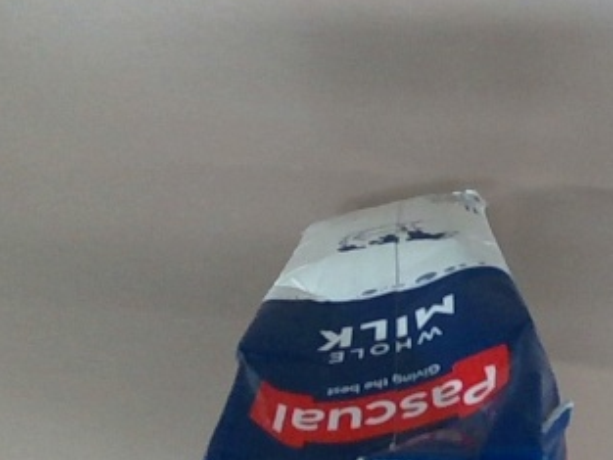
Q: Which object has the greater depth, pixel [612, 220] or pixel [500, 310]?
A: Pixel [612, 220].
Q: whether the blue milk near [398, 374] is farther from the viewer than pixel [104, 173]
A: No.
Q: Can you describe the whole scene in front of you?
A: A milk carton with a dark blue body and a white end sits at the bottom of the view, with its printing upside down and a red brand banner across it. The rest of the view is a plain, greyish-beige surface with nothing else on it.
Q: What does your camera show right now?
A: A blue and white carton of Pascual whole milk appears upside down against a plain greyish-beige surface.
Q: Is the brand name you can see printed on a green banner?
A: No, the banner behind the brand name is red.
